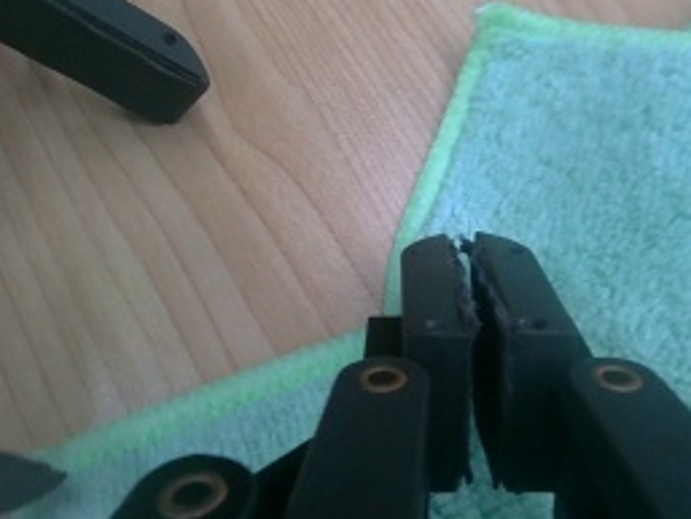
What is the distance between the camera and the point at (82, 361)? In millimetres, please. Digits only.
125
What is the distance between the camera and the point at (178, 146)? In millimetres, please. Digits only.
143
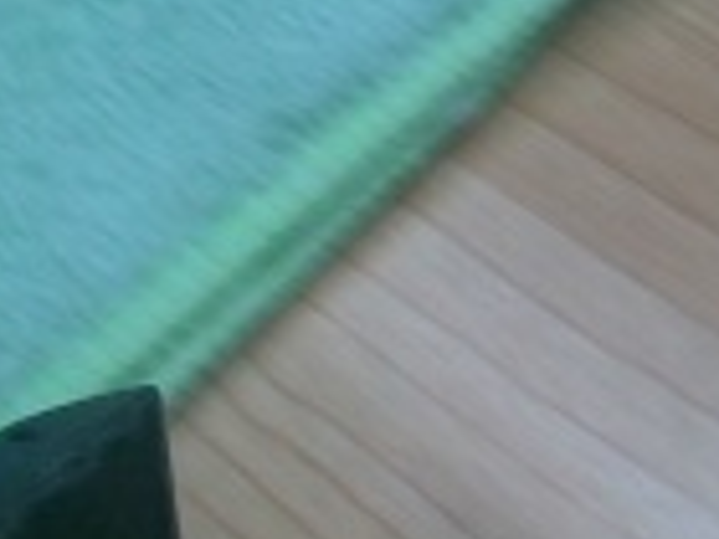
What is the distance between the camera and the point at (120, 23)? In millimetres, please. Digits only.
156
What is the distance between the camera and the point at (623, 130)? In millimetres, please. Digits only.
137
